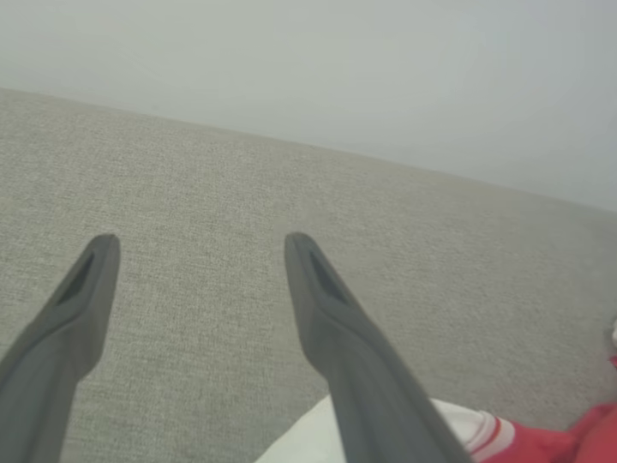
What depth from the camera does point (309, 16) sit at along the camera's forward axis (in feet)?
1.66

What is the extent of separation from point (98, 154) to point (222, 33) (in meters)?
0.28

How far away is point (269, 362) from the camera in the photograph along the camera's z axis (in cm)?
20.3

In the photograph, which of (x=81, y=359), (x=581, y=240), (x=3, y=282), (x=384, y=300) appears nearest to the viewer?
(x=81, y=359)

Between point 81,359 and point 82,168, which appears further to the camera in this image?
point 82,168

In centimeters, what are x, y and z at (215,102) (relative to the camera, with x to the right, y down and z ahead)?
(-12.5, -17.6, 55.2)

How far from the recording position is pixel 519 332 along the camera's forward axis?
281mm

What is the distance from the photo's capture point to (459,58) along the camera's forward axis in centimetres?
56.6

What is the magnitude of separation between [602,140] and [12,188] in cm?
74.0

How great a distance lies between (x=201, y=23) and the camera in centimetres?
49.1

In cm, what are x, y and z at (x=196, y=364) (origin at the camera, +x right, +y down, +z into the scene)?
(-5.1, 6.2, 18.9)

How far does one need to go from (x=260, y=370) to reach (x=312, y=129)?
1.473 feet

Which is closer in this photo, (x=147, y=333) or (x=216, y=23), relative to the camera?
(x=147, y=333)

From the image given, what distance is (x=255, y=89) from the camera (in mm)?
549

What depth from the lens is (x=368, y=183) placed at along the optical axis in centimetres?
39.0

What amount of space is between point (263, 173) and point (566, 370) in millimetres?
233

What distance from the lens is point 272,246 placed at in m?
0.27

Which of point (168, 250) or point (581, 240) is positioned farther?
point (581, 240)

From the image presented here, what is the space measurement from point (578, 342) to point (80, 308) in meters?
0.31

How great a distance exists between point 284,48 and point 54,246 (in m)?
0.41

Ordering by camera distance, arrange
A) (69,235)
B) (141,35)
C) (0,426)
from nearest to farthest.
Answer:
(0,426)
(69,235)
(141,35)

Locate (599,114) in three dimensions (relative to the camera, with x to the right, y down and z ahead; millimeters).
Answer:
(388, -159, 641)

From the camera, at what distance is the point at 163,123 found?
38.3 centimetres
